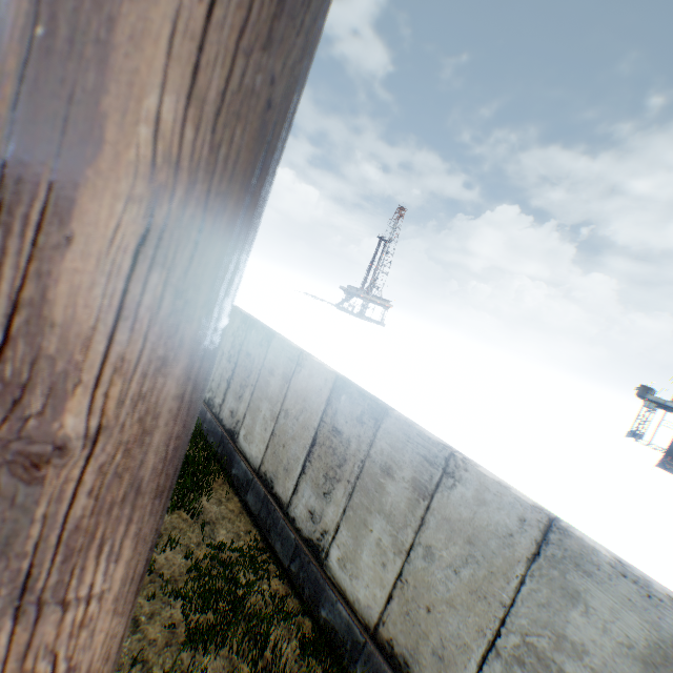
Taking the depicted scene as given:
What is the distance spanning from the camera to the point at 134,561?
0.33 metres

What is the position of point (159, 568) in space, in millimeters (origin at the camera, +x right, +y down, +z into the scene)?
(-2908, 3806, 5523)

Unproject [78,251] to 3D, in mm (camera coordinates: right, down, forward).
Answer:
(-164, -54, 214)

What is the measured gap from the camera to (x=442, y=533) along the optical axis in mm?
4332

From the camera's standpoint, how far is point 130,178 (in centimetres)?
21

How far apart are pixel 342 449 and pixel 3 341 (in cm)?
591

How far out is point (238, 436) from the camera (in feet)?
27.1

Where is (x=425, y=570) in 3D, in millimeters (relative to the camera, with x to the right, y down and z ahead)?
(1162, 3061, 4402)

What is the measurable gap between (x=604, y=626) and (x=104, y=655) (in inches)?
179

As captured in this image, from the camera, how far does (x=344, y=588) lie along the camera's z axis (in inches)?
207

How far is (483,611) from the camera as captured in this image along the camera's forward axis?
3848mm

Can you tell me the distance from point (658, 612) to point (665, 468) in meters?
41.5

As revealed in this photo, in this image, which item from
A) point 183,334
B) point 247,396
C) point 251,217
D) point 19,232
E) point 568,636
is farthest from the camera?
point 247,396

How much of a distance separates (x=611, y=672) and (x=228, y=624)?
4.72 metres

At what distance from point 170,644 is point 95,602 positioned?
6.16 m

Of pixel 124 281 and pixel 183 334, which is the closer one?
pixel 124 281

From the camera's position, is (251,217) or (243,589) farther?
(243,589)

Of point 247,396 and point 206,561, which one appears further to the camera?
point 247,396

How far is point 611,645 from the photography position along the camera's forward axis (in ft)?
10.1

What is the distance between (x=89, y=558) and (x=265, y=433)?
7579 millimetres

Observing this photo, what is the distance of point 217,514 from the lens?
7.07 meters

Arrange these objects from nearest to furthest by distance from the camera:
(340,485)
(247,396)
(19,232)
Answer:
1. (19,232)
2. (340,485)
3. (247,396)

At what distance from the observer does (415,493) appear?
15.4 feet
